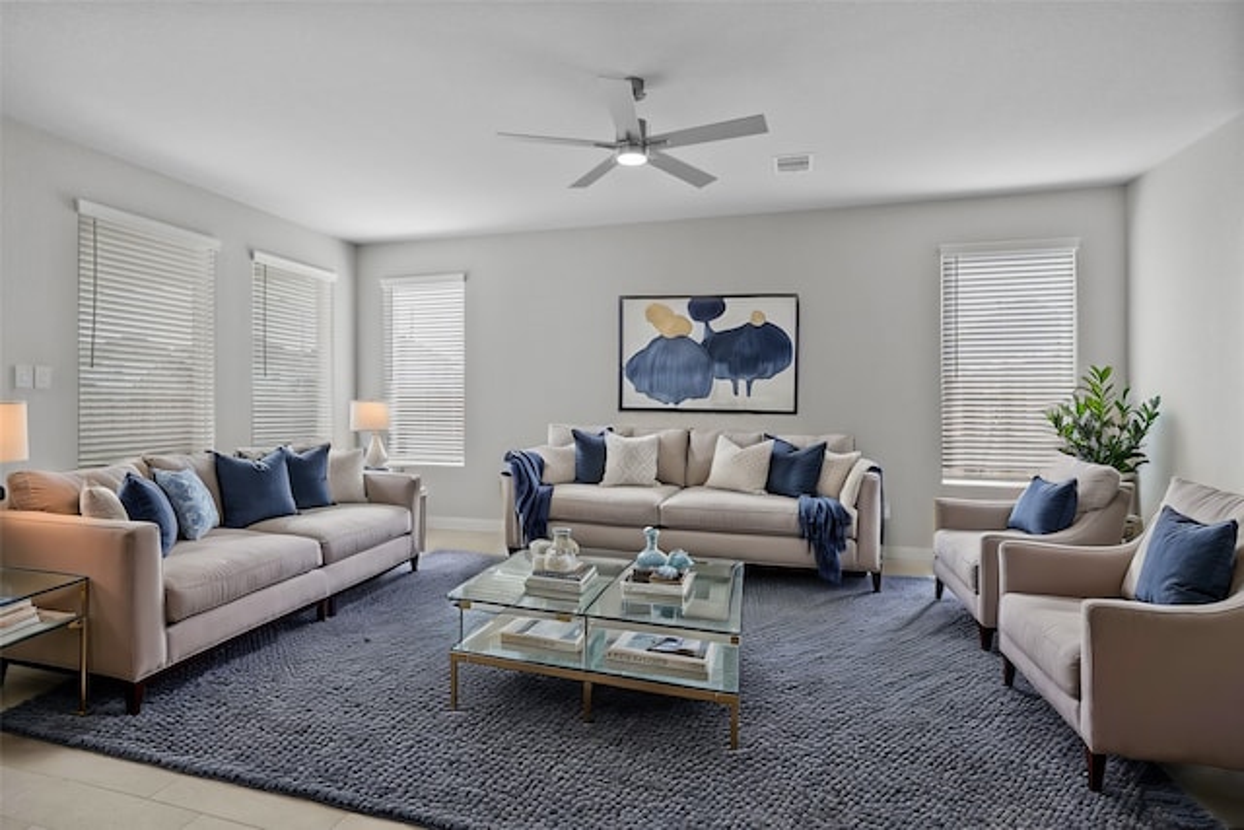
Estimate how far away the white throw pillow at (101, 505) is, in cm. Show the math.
Opposite edges: (78, 507), (124, 507)
Real size ≈ 19.5 cm
Size in pixels = 124 − 78 = 46 px
Focal length ≈ 660 px
Depth = focal length × real size / size in pixels = 660 × 19.5 / 46 = 279.8 cm
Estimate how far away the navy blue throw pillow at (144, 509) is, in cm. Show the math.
Opposite edges: (122, 479), (177, 539)
Real size ≈ 37.5 cm
Size in pixels = √((177 − 122)² + (539 − 479)²) = 81 px
Depth = focal length × real size / size in pixels = 660 × 37.5 / 81 = 305.6 cm
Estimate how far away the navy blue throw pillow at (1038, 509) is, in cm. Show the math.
Opposite edges: (1009, 514), (1077, 514)
Real size ≈ 34.0 cm
Size in pixels = 1077 − 1009 = 68 px
Depth = focal length × real size / size in pixels = 660 × 34.0 / 68 = 330.0 cm
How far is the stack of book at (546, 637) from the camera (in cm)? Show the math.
Opposite edges: (500, 630), (583, 638)
Real size ≈ 33.9 cm
Size in pixels = √((583 − 500)² + (638 − 630)²) = 83 px
Depth = focal length × real size / size in pixels = 660 × 33.9 / 83 = 269.6 cm
